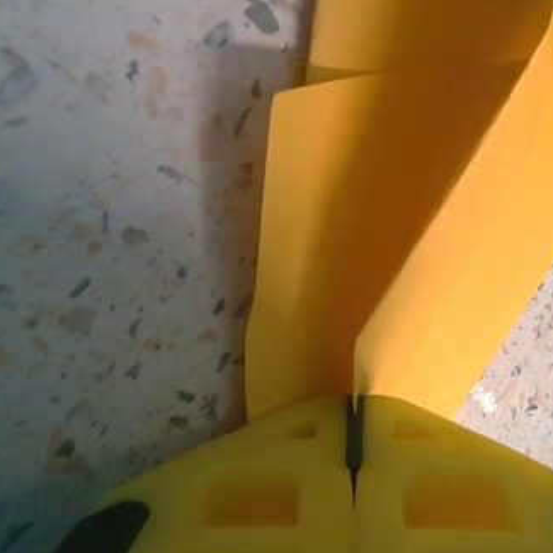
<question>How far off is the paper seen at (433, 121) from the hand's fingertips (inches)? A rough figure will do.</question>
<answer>2 inches.</answer>
